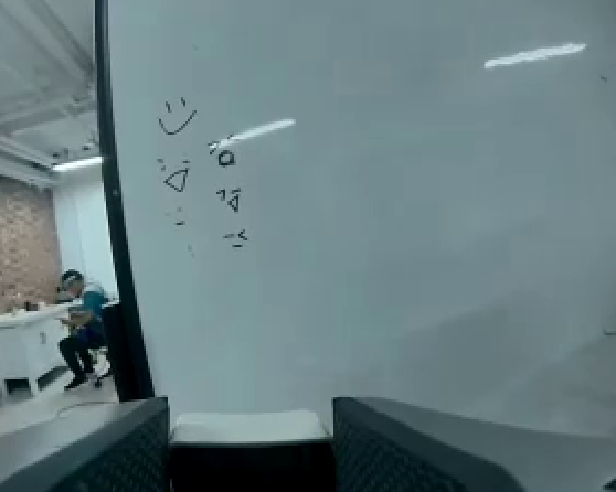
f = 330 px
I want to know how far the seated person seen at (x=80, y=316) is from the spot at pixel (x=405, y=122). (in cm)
approximately 343.9 cm
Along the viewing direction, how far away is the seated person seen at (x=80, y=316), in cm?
approximately 274.0 cm
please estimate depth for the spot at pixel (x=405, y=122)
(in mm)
approximately 283 mm
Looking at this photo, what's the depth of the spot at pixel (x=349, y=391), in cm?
approximately 29.9 cm
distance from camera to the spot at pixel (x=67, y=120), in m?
approximately 2.839 m
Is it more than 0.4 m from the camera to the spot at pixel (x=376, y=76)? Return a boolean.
false
